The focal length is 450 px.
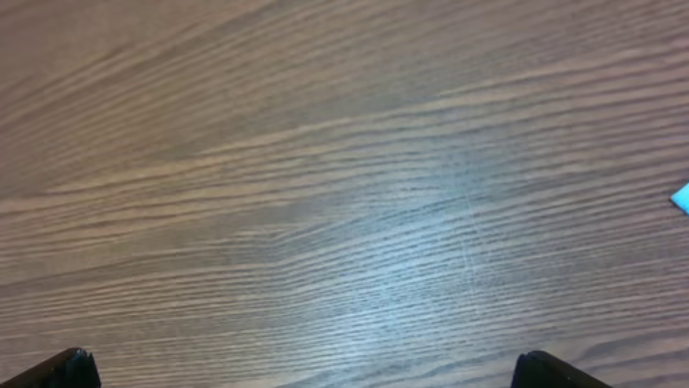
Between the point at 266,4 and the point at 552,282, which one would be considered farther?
the point at 266,4

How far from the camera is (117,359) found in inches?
11.32

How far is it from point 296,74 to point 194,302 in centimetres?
17.8

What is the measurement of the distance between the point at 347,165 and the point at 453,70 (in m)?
0.10

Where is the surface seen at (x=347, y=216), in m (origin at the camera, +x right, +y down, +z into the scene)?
(0.001, 0.015, 0.290)

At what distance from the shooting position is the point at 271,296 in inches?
11.10

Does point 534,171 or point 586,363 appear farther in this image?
point 534,171

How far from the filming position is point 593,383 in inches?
3.07

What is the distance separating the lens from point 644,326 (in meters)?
0.24

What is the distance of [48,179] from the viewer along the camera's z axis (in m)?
0.35

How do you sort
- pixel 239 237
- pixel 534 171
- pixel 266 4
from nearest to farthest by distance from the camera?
1. pixel 534 171
2. pixel 239 237
3. pixel 266 4

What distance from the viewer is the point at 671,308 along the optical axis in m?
0.24

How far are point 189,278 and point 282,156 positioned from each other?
107 mm

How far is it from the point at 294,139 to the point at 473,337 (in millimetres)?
171

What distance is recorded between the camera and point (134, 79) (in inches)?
14.26

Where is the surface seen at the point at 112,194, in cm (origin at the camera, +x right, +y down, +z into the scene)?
(-18.0, 0.0, 33.0)

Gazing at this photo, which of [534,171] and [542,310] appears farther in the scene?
[534,171]

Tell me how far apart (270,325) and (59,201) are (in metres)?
0.21

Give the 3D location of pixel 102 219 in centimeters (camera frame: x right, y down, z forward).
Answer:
(-18.6, 1.9, 32.5)

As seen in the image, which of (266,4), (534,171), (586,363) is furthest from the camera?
(266,4)

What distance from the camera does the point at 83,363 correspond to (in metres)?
0.08

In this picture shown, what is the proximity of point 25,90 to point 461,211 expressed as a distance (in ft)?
1.29

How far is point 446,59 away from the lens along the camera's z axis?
31.2 centimetres
